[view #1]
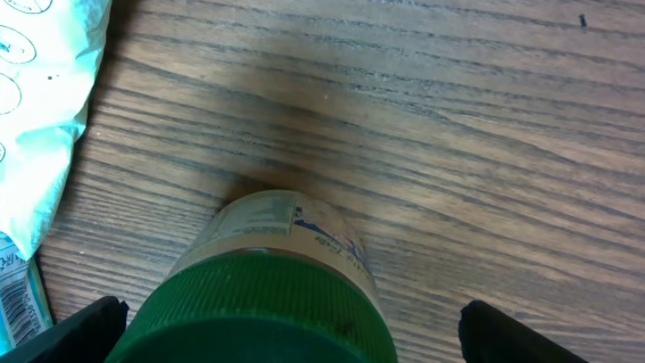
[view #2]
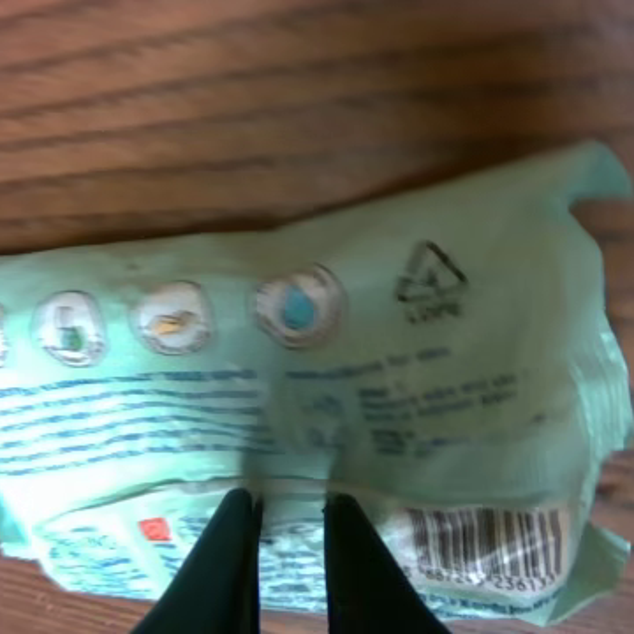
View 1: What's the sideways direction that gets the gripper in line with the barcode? left
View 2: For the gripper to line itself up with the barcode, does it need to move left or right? right
